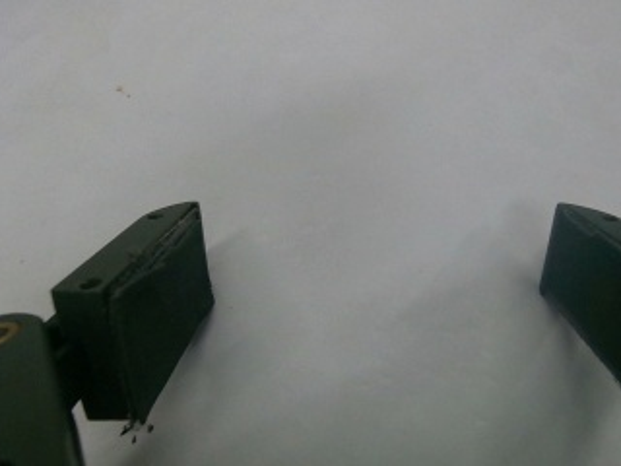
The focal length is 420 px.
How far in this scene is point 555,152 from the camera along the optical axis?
11.4cm

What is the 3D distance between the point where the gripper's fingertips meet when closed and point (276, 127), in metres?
0.046

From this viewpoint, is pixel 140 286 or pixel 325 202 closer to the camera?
pixel 140 286

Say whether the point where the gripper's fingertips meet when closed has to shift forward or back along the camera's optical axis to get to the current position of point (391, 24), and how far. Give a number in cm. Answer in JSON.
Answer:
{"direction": "forward", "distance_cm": 2.7}

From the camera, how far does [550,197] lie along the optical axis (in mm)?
109

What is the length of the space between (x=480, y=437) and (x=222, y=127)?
0.338ft

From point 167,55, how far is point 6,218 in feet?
0.213

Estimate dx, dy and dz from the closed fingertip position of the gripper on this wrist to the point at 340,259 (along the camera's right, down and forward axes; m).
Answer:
(-0.013, 0.004, -0.005)

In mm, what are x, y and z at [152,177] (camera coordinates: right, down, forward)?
(-42, -15, 118)

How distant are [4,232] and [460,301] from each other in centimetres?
11.6

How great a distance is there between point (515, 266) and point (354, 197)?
0.045 meters

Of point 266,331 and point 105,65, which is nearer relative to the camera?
point 266,331

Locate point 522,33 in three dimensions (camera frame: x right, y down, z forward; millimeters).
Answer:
(70, -66, 133)

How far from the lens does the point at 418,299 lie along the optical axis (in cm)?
10.0

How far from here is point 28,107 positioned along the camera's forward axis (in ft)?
0.426

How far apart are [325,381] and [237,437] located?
22mm

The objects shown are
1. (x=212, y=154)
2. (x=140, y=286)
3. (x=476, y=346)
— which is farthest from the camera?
(x=212, y=154)

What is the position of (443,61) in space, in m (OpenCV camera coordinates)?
(0.042, -0.054, 0.130)

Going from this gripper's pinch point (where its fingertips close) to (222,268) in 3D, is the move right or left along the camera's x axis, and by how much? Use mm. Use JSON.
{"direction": "left", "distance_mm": 42}

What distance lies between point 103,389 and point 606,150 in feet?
0.441

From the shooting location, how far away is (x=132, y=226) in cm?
8.4

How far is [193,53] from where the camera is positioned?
0.135 metres

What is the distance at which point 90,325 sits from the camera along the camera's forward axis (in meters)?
0.065

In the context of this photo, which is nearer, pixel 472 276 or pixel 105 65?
pixel 472 276

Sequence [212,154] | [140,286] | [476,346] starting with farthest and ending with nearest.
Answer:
[212,154]
[476,346]
[140,286]

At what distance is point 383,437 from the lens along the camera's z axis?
0.291ft

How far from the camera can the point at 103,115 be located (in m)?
0.127
